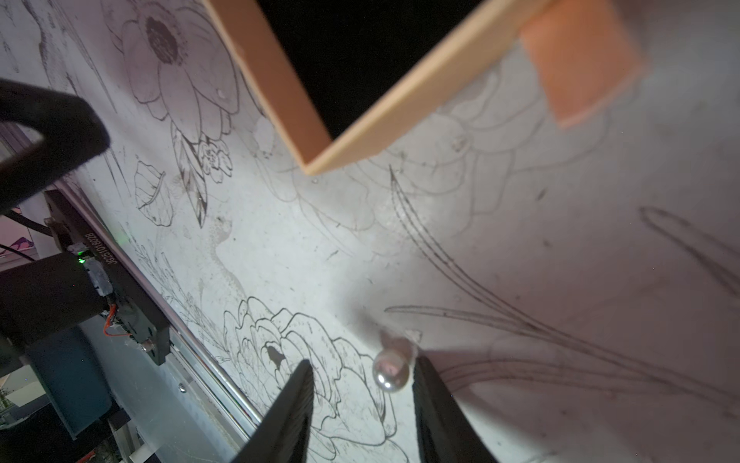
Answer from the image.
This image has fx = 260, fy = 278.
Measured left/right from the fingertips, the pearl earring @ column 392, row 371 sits 0.4 inches right.
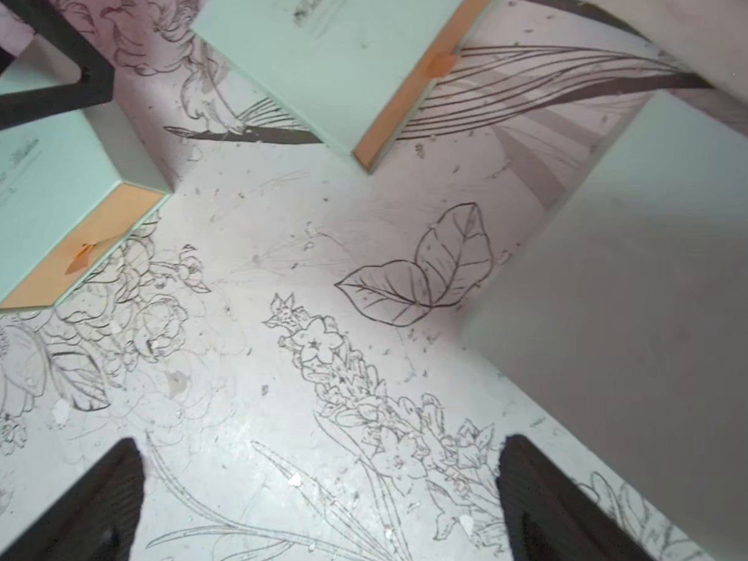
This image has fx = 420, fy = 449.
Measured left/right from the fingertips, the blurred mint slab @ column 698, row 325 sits 4.1 inches right.
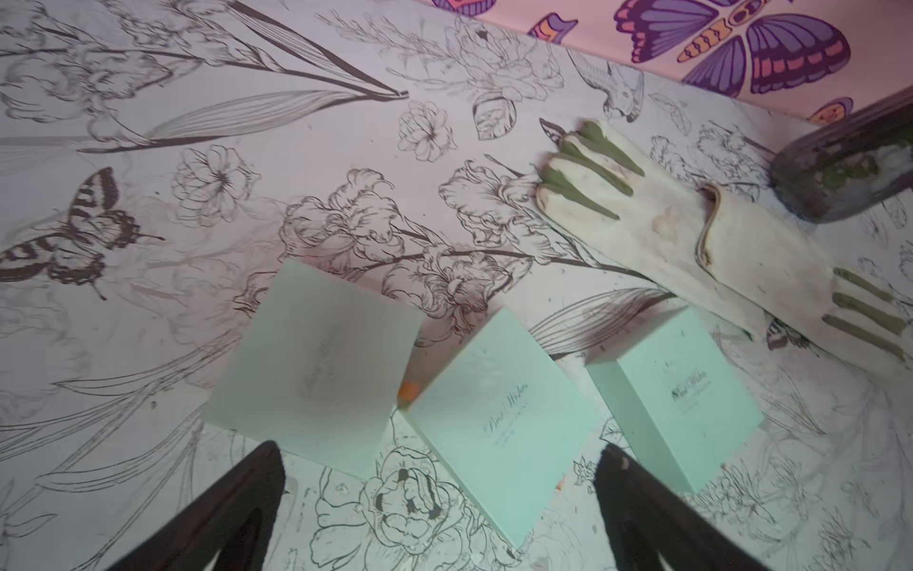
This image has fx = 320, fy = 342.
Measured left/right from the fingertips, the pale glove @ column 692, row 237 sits 10.1 inches right.
